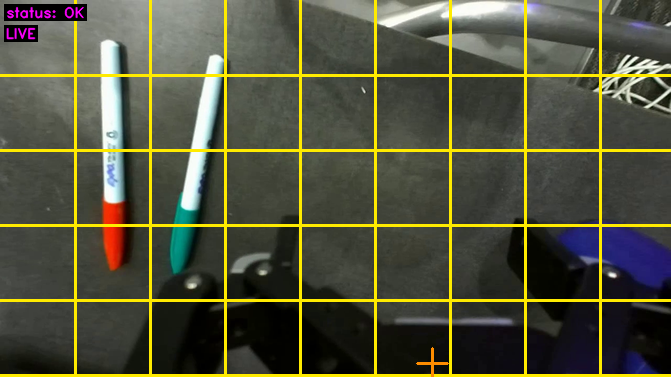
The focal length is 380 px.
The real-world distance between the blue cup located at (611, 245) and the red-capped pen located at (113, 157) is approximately 28.4 cm.
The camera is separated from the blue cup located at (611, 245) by 21.4 cm.
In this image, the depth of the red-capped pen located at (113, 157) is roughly 21.9 cm.
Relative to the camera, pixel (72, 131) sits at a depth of 22.3 cm.
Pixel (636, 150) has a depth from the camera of 22.1 cm.
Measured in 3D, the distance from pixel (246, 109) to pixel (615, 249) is 21.7 cm.
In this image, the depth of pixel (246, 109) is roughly 21.5 cm.
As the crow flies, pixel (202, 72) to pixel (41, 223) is 15.1 cm.
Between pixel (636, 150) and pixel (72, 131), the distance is 32.6 cm.
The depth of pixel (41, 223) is 24.8 cm.
